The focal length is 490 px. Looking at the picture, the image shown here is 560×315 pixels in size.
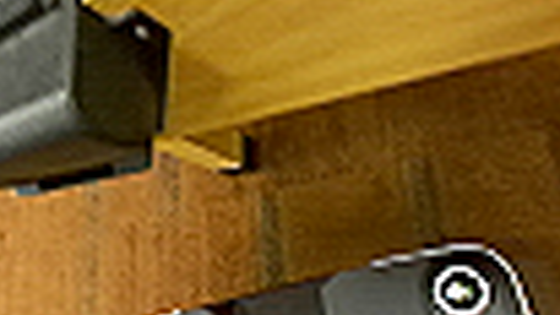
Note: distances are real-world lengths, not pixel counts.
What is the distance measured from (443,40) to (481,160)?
2.222 feet

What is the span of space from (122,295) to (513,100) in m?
1.003

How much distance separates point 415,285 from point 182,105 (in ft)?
1.314

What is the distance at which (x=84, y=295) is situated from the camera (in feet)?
4.422

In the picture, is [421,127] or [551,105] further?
[421,127]

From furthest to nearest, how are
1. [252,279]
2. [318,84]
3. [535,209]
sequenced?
[252,279] > [535,209] > [318,84]

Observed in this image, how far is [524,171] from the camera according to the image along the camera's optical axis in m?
0.816

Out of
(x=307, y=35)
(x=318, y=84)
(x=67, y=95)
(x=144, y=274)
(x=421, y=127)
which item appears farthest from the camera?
(x=144, y=274)

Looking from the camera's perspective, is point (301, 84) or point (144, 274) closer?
point (301, 84)

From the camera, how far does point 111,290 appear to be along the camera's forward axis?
1288 millimetres

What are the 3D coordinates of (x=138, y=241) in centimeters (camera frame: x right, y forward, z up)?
(-37.4, 126.9, -22.4)

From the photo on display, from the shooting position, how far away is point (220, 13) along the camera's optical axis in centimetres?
21.0

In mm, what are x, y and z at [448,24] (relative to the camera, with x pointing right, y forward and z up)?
(70, 218, 56)

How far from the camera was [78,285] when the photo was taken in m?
1.371

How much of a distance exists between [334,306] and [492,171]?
14.94 inches

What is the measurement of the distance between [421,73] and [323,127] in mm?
763

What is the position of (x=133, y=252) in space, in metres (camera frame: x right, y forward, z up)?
(-0.391, 1.274, -0.254)

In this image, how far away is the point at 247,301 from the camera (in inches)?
30.59

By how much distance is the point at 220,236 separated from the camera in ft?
3.674

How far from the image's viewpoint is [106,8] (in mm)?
209

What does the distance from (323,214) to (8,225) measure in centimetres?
126.7

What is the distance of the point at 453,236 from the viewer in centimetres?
84.8

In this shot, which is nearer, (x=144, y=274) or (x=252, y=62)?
(x=252, y=62)
